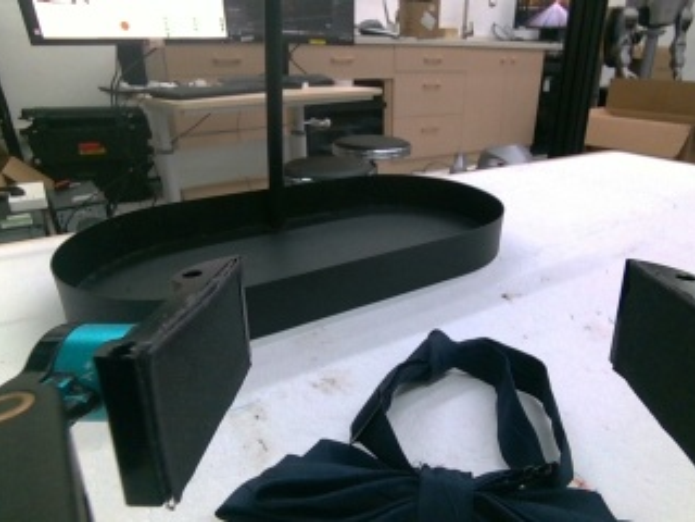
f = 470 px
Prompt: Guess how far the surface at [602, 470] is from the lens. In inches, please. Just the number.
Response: 6.4

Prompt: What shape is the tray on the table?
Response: The tray is a long oval with rounded ends and a low rim.

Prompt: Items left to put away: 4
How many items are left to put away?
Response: There are 4 items left to put away.

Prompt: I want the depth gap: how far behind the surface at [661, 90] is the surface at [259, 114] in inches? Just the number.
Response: 29.3

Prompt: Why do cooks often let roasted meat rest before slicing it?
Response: Resting helps the meat keep more of its juices when it is cut.

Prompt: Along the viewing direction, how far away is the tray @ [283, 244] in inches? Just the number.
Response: 14.3

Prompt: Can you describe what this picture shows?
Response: A gripper's two black jaws reach over a white table holding a dark blue bow tie and a black tray, with stools, cabinets and screens in the room behind.

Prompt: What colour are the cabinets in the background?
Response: Light wood brown

